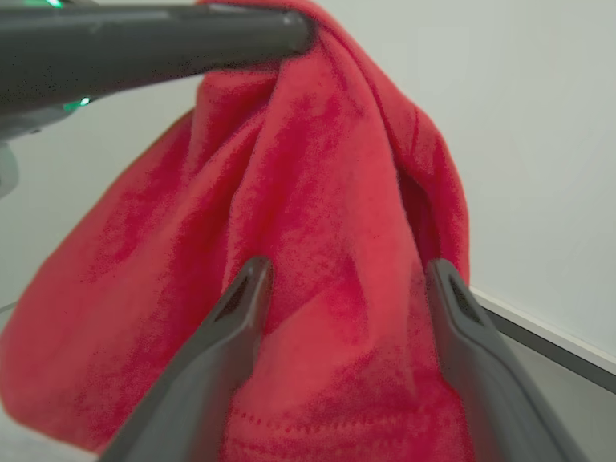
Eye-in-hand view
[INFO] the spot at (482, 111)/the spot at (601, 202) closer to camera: The spot at (601, 202)
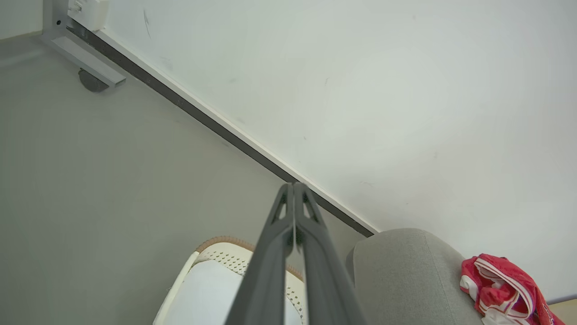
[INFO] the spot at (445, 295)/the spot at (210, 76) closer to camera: The spot at (445, 295)
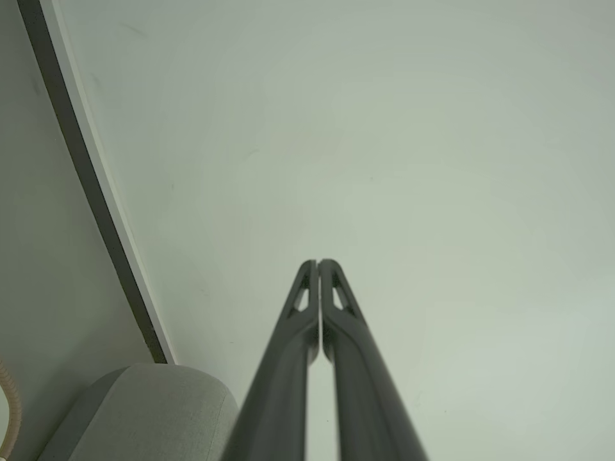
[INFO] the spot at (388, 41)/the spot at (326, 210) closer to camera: The spot at (388, 41)
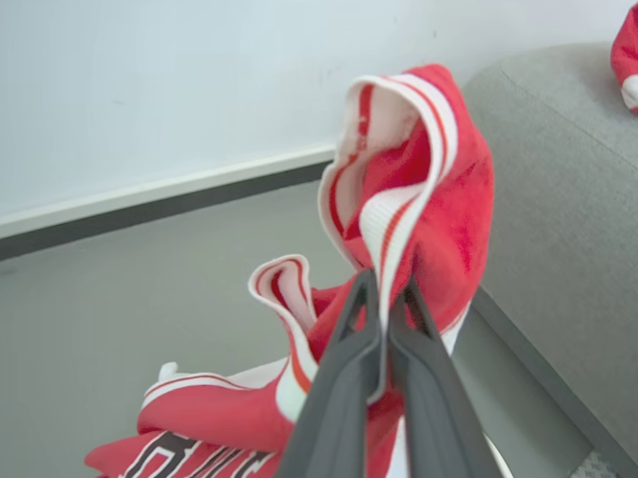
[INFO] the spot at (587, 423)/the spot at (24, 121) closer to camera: The spot at (587, 423)
